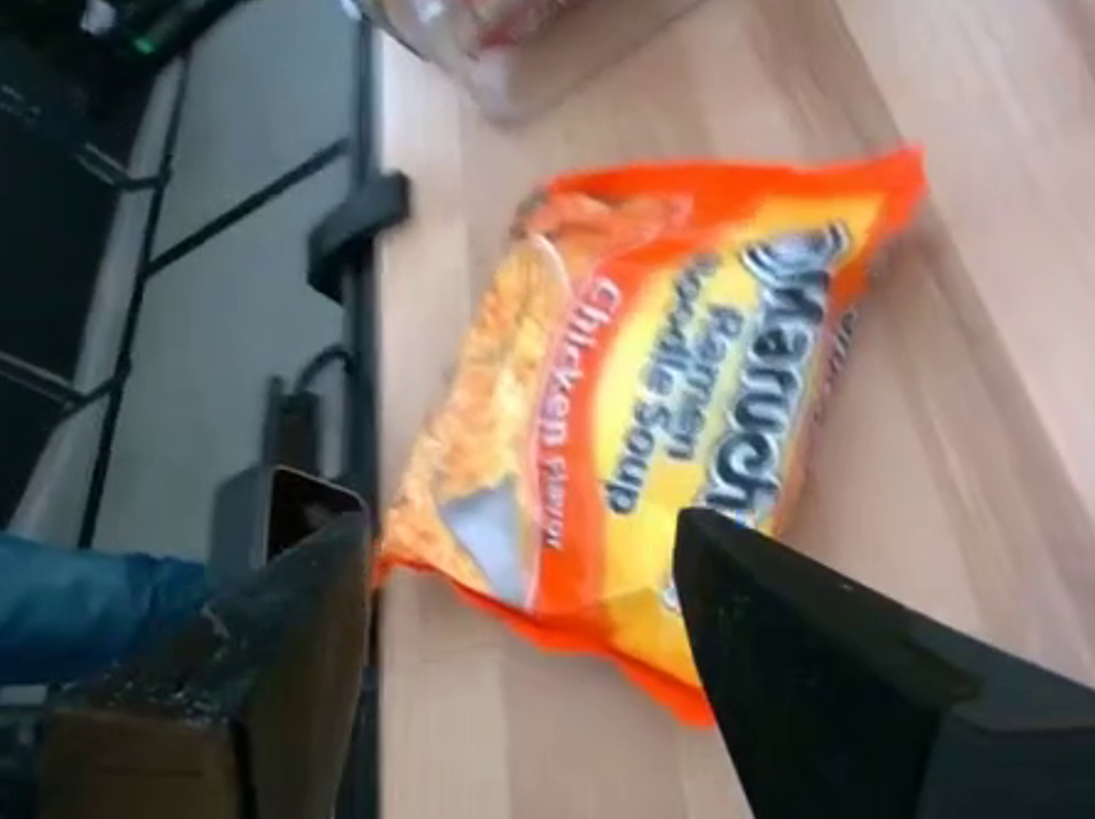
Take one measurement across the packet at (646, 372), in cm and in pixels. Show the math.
Physical span ≈ 13.6 cm
Edge pixels: (538, 644), (730, 165)
Apparent span = √((730 − 538)² + (644 − 165)²) = 516 px
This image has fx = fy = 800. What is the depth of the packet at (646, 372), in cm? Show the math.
Depth = focal length × physical span ÷ apparent span = 800 × 13.6 ÷ 516 = 21.1 cm
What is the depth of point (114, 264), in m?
2.51
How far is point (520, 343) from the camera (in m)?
0.22
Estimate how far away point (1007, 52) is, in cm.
20.4
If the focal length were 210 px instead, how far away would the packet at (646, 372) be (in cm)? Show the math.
Depth = focal length × physical span ÷ apparent span = 210 × 13.6 ÷ 516 = 5.5 cm
